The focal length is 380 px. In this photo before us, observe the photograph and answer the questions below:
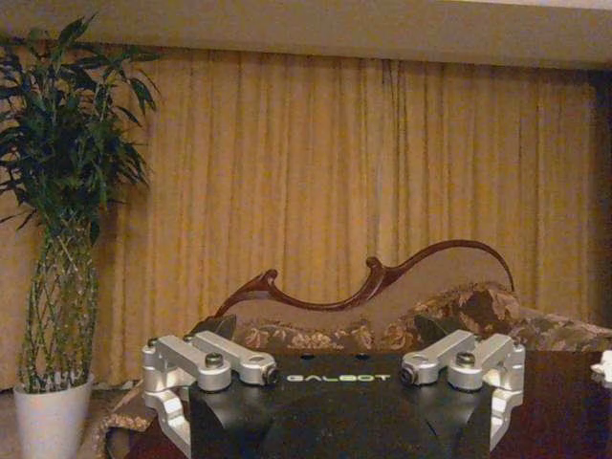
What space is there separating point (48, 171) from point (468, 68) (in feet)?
8.945

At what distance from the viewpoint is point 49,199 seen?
1.774 metres

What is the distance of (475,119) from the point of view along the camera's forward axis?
270.5 cm

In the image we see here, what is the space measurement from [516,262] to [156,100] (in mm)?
2776

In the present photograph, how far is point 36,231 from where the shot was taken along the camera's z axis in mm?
2420

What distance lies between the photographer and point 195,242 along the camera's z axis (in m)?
2.554

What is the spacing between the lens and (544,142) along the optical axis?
2.731 metres

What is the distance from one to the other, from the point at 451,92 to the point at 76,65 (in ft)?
7.737

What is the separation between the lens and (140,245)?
2.510 metres

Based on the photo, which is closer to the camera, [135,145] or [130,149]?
[130,149]

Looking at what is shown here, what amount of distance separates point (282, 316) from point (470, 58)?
2142 mm

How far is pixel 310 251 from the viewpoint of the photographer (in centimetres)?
260.2

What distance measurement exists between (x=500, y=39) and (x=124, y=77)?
2.220 metres

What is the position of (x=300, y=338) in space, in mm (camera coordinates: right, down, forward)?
(-33, 495, 1787)

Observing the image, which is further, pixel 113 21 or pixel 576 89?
pixel 576 89

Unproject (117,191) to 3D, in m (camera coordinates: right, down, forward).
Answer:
(-1.257, -0.278, 2.473)

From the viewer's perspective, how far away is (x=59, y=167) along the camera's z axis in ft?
5.796

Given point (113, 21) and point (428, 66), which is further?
point (428, 66)

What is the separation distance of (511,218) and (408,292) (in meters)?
1.208

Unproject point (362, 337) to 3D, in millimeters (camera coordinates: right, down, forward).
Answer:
(268, 501, 1827)

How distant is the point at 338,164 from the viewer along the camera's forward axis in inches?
102.75
